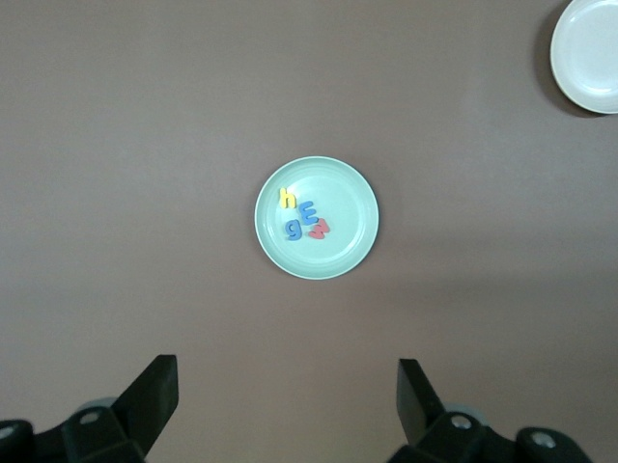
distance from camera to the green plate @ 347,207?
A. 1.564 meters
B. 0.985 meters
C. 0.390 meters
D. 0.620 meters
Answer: D. 0.620 meters
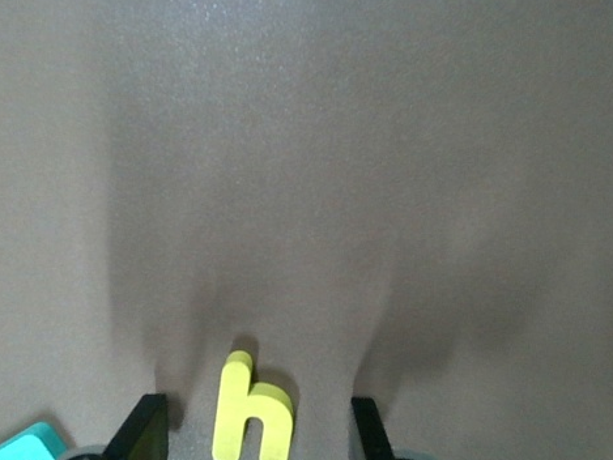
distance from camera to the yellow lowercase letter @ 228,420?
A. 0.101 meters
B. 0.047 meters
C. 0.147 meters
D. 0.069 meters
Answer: C. 0.147 meters
